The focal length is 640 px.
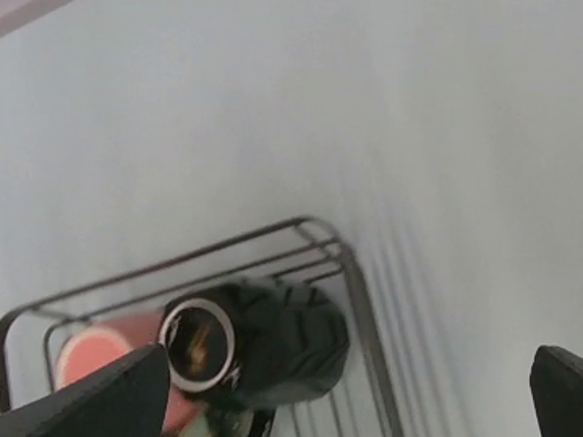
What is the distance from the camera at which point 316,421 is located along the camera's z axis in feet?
1.415

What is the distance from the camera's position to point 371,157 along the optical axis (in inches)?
17.85

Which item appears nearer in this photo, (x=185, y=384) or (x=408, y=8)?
(x=185, y=384)

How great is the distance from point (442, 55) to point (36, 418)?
0.401m

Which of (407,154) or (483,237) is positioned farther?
(407,154)

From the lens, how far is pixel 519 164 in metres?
0.408

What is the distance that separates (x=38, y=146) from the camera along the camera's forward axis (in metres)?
0.594

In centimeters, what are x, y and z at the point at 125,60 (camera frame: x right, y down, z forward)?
(-13.9, -13.3, 57.0)

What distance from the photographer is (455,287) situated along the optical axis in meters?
0.410

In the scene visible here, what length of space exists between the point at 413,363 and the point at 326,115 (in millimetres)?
191

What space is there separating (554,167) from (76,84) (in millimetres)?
412

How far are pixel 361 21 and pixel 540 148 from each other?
164 millimetres

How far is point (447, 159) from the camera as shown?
42.9cm

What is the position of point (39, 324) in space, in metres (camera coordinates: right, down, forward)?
(-0.214, 0.091, 0.554)

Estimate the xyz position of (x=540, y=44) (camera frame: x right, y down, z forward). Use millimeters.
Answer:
(165, -115, 418)

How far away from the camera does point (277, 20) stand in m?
0.511

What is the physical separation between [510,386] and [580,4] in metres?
0.253

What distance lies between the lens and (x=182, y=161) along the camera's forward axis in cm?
52.3

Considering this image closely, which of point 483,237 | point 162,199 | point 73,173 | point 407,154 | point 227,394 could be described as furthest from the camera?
point 73,173

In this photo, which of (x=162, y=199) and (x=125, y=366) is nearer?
(x=125, y=366)

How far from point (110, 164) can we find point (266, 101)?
0.488 ft

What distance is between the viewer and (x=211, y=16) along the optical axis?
54.0cm

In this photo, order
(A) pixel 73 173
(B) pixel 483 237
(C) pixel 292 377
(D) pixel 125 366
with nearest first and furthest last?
(D) pixel 125 366
(C) pixel 292 377
(B) pixel 483 237
(A) pixel 73 173
